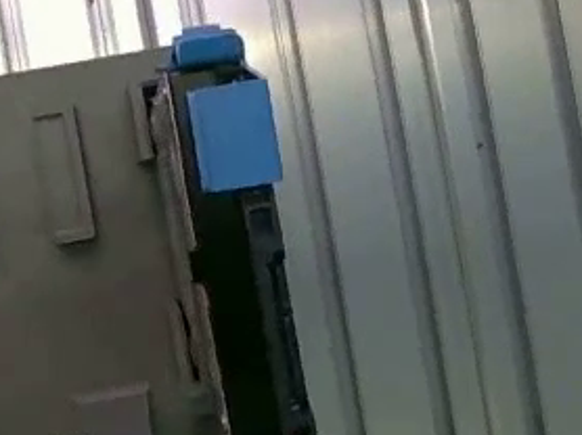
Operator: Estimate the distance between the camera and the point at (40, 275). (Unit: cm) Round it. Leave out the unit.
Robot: 35
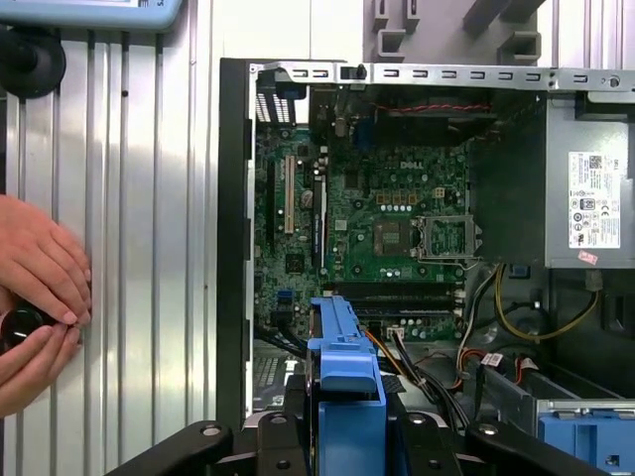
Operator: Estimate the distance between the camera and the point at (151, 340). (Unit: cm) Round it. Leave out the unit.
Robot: 46
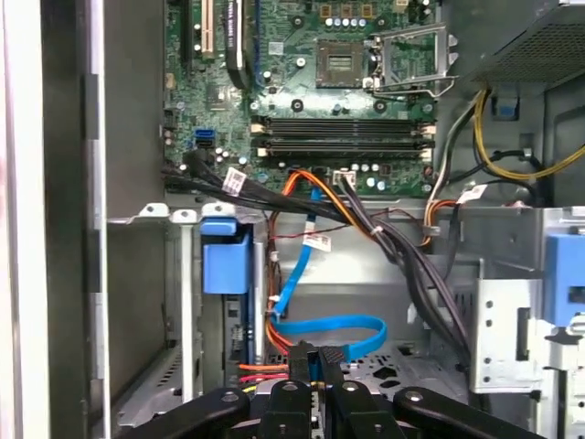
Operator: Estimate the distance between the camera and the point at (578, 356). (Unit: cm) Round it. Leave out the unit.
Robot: 19
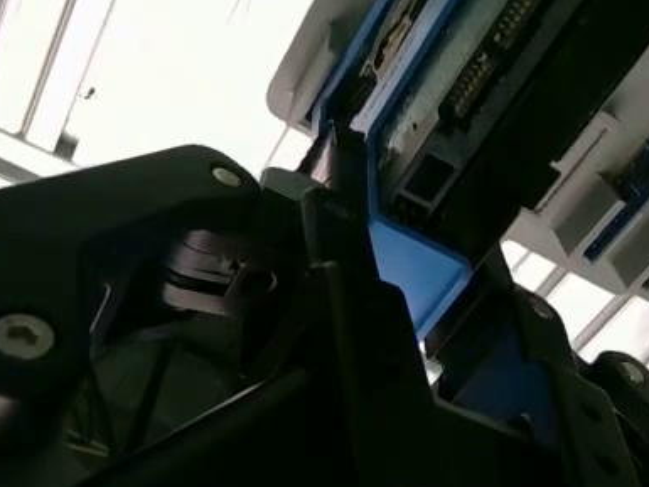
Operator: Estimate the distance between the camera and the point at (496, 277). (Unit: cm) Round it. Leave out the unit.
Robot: 13
